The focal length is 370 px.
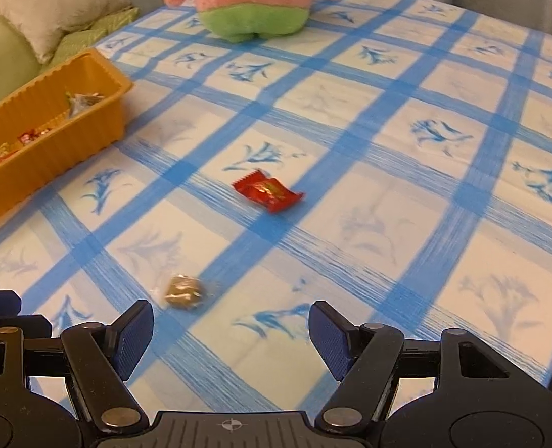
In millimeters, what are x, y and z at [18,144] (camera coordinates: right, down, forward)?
(-375, -118, 455)

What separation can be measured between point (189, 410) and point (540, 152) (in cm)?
36.3

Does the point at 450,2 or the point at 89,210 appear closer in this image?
the point at 89,210

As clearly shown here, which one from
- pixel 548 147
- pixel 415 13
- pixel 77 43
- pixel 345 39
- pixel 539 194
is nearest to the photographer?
pixel 539 194

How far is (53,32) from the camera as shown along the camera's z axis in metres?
1.002

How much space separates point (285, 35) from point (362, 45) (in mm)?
118

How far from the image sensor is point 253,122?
382 millimetres

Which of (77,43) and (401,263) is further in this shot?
(77,43)

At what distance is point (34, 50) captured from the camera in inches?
39.69

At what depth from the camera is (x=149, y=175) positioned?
357mm

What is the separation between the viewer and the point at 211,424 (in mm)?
56

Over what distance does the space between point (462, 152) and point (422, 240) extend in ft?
0.351

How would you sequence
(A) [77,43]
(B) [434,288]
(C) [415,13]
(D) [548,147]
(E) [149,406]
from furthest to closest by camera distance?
(A) [77,43], (C) [415,13], (D) [548,147], (B) [434,288], (E) [149,406]

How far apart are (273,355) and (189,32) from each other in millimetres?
565

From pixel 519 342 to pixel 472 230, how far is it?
0.303 ft

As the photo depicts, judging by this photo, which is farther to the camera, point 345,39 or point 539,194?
point 345,39

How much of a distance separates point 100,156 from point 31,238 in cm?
12.5

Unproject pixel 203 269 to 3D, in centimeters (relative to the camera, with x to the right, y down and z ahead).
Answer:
(-5.3, 3.4, 27.6)

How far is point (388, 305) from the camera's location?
236mm

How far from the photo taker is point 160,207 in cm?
32.5

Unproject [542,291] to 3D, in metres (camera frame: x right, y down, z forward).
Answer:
(0.190, 0.047, 0.217)

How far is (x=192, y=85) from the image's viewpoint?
0.455 meters

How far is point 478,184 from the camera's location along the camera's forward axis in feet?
0.929
